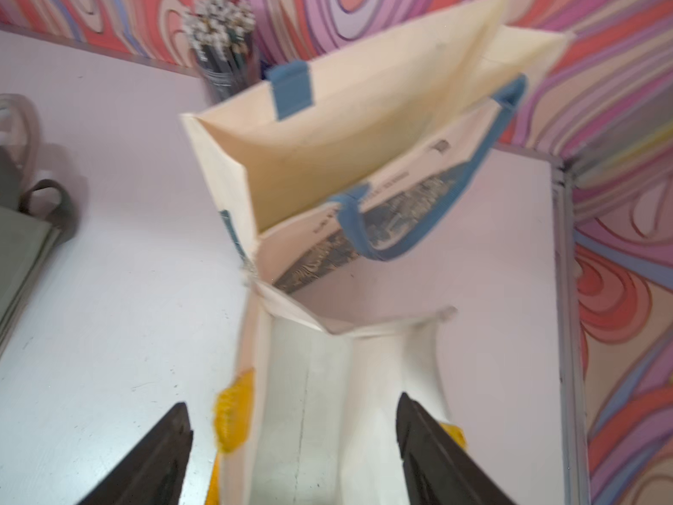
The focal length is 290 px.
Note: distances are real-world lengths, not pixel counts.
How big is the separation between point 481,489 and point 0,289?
0.542 metres

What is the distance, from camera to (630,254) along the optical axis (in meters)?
0.480

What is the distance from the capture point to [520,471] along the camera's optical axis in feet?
1.303

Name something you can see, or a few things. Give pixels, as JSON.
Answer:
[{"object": "blue-handled cream bag", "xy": [345, 143]}]

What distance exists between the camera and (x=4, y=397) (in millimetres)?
316

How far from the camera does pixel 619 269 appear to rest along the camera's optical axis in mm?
490

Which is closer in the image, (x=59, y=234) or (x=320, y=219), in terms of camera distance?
(x=320, y=219)

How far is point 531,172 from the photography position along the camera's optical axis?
55.3 cm

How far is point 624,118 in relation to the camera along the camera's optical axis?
20.00 inches

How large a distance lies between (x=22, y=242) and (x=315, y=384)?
44.1 cm

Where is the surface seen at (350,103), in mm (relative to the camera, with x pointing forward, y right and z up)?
(298, 12, 142)

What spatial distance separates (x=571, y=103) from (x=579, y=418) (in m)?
0.437

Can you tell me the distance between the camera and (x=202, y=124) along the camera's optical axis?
0.209m

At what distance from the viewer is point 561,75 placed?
1.536 ft

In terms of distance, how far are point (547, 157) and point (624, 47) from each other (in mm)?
173

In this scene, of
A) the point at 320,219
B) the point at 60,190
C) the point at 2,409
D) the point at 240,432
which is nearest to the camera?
the point at 240,432

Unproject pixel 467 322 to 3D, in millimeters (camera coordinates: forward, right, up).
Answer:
(449, 187, -96)

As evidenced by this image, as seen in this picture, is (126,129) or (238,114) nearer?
(238,114)
